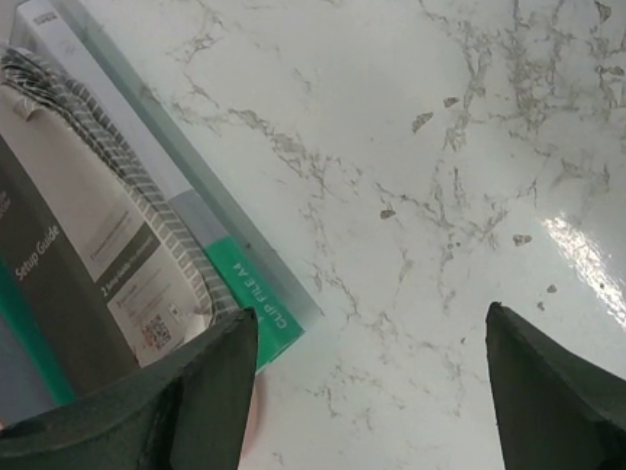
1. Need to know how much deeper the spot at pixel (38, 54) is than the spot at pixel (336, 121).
Roughly 6.9 cm.
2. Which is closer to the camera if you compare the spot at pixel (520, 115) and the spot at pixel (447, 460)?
The spot at pixel (520, 115).
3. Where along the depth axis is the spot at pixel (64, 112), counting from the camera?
Roughly 38.6 cm.
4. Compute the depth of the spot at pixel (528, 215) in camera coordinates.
Roughly 31.5 cm.
